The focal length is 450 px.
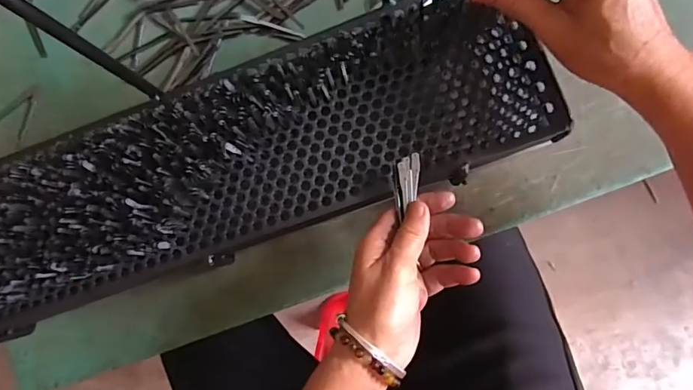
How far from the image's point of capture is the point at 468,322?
1.478 ft

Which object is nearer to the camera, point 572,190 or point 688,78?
point 688,78

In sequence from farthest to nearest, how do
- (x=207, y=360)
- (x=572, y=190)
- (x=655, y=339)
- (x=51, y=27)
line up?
(x=655, y=339)
(x=207, y=360)
(x=572, y=190)
(x=51, y=27)

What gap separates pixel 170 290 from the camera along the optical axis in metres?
0.435

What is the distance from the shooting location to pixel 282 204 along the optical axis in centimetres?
36.2

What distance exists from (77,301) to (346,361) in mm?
246

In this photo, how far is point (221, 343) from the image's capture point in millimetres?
497

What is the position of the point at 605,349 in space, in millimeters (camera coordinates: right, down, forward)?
(544, 325, 963)

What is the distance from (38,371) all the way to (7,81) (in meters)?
0.298

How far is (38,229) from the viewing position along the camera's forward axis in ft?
1.174

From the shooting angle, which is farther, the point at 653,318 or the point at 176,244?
the point at 653,318

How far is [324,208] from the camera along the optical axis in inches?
14.16

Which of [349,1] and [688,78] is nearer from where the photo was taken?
[688,78]

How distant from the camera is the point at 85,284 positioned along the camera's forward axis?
368mm

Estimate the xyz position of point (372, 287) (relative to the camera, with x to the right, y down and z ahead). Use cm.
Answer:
(1.6, 6.0, 29.2)

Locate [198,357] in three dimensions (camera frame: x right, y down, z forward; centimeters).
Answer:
(-16.9, 18.4, 50.2)

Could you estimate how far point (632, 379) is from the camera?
0.962 metres

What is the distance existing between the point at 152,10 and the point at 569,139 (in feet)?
1.386

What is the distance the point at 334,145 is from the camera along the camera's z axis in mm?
366

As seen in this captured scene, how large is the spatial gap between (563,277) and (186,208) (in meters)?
0.862

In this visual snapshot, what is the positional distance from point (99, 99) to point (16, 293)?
0.227 m

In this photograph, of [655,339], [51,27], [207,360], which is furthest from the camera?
[655,339]

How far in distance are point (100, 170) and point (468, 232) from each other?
292 mm
